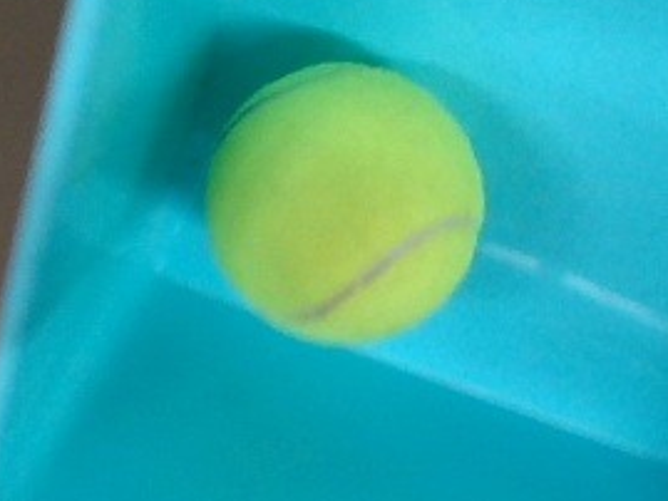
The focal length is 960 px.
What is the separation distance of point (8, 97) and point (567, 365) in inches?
7.51

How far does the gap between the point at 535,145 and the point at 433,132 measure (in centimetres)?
4.7

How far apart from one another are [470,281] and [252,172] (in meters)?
0.094

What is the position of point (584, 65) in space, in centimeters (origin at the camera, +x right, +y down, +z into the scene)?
(6.7, -4.9, 25.3)

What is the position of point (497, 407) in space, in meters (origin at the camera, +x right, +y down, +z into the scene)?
(0.054, 0.052, 0.315)

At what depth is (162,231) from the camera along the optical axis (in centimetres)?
28.0

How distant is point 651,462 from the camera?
319 millimetres

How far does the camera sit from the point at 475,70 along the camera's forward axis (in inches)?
10.04

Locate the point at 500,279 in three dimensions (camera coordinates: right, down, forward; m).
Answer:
(0.051, 0.009, 0.291)

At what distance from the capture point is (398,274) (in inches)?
8.94

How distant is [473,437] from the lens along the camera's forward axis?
29.8 cm

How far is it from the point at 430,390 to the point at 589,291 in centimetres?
6.0

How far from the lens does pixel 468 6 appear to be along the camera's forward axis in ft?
0.804

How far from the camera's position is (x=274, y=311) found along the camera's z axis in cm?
23.8

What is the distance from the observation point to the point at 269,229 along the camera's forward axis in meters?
0.224

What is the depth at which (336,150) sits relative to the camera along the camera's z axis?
0.728 feet

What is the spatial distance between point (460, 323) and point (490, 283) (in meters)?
0.017
